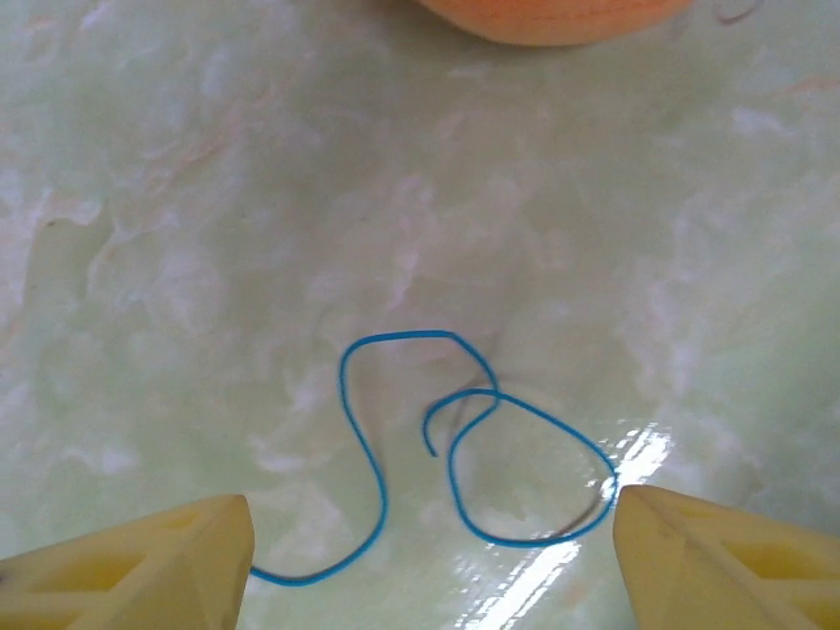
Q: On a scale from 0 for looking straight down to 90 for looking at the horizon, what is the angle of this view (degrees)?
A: 5
